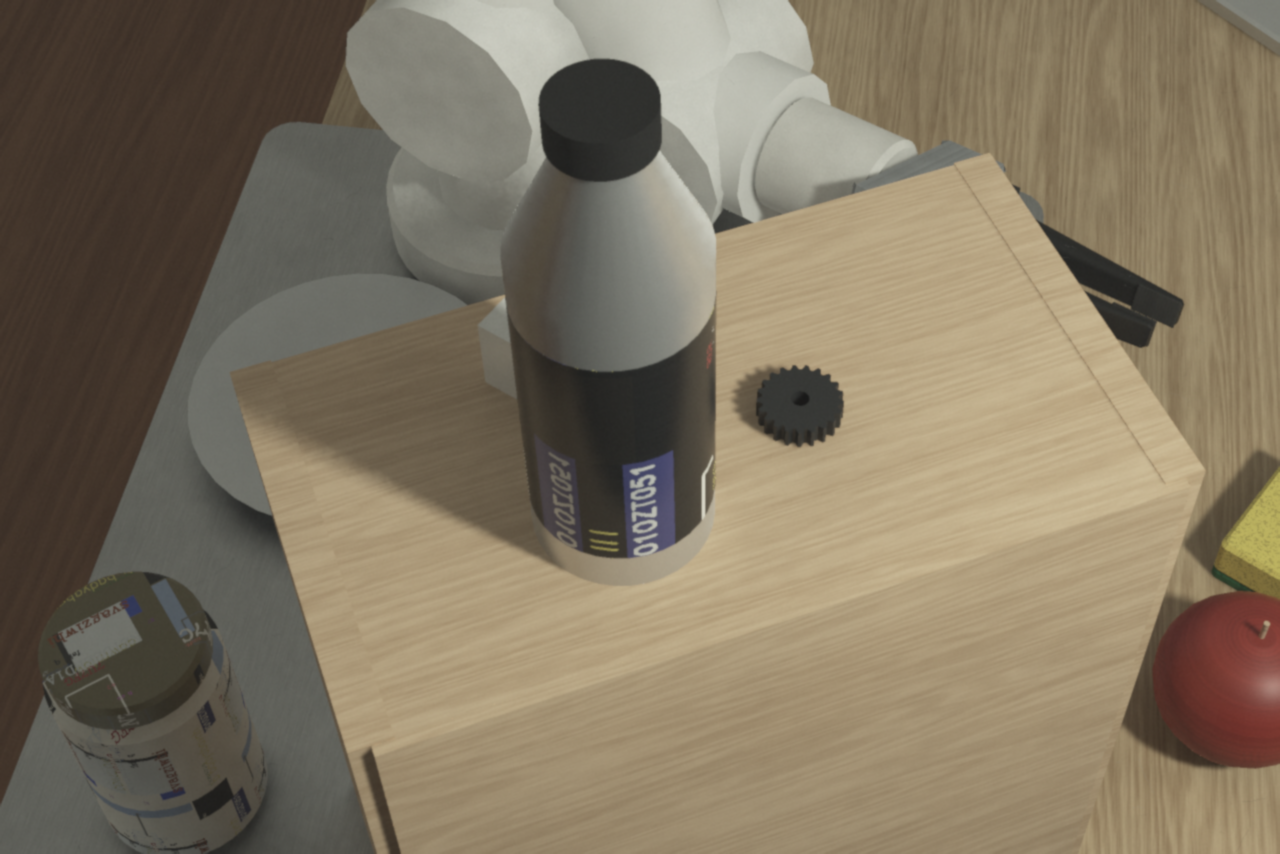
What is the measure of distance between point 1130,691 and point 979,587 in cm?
14.0

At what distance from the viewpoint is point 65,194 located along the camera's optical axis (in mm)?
2331

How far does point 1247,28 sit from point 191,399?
0.646 m

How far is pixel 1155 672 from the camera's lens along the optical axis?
34.25 inches

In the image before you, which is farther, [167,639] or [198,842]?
[198,842]

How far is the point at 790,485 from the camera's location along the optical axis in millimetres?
623

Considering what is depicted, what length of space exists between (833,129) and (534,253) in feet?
1.606

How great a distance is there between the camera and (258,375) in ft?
2.152

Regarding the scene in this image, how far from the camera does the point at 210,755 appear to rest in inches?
32.02

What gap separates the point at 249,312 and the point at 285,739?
0.246 metres

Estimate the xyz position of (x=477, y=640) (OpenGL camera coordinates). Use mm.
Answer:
(-48, -64, -592)

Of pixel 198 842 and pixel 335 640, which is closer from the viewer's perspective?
pixel 335 640

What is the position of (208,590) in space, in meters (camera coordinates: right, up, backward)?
(-0.207, -0.078, -0.952)

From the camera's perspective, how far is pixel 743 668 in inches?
23.86

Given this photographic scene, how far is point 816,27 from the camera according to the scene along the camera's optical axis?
118.9 centimetres

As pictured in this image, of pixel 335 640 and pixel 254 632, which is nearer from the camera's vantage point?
pixel 335 640

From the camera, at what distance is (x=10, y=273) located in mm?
2256
